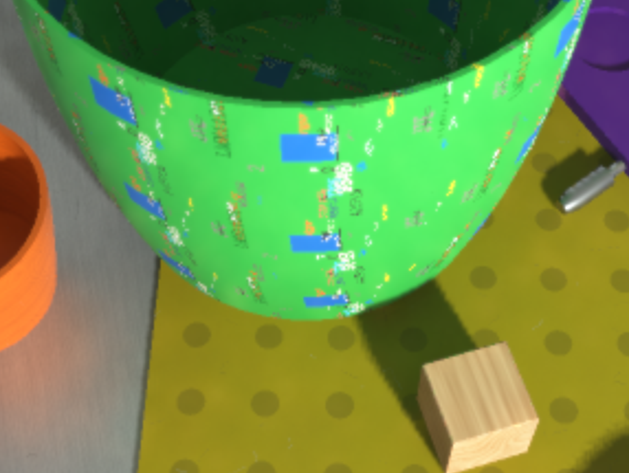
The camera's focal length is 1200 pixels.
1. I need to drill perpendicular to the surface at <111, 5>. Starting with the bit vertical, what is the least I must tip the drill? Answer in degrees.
81
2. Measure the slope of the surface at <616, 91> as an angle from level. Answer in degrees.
0
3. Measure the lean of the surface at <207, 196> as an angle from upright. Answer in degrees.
4
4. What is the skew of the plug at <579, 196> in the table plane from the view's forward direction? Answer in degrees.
54
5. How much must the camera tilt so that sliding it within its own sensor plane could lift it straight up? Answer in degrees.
59
